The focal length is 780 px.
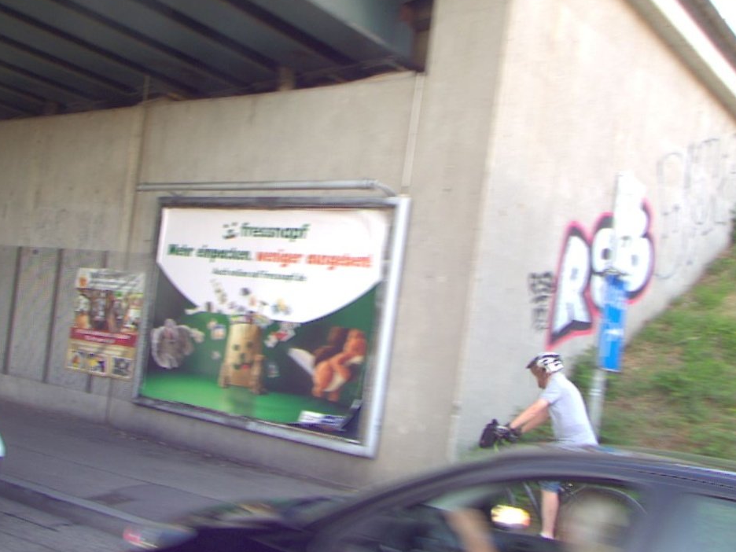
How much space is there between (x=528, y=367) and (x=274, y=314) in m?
3.03

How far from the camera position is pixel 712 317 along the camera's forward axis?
36.4 ft

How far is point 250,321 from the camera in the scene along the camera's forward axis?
940 cm

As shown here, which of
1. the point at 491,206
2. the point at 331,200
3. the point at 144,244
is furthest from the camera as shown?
the point at 144,244

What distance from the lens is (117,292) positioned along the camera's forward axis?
35.8 feet

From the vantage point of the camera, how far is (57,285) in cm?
1162

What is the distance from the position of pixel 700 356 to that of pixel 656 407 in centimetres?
134

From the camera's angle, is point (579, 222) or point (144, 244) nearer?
point (579, 222)

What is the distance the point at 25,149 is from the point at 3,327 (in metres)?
2.81

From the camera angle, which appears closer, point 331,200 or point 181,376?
point 331,200

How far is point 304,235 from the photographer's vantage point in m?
9.17

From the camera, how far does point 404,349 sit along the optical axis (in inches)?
330

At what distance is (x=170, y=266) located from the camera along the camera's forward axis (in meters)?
10.3

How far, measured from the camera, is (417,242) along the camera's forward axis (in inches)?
335

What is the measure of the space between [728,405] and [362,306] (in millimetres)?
4308

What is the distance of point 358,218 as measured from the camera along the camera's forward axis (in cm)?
877

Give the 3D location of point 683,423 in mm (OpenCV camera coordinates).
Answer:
(3504, 1599, 8821)

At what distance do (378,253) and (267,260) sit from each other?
1569 millimetres

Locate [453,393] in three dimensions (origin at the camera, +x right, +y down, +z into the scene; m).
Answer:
(0.87, 1.17, 7.99)

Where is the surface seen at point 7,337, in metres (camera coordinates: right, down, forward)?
(-5.85, 0.95, 12.17)

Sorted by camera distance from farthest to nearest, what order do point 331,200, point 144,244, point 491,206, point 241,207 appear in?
point 144,244 → point 241,207 → point 331,200 → point 491,206

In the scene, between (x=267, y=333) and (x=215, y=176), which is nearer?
(x=267, y=333)

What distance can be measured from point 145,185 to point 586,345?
6.31 metres
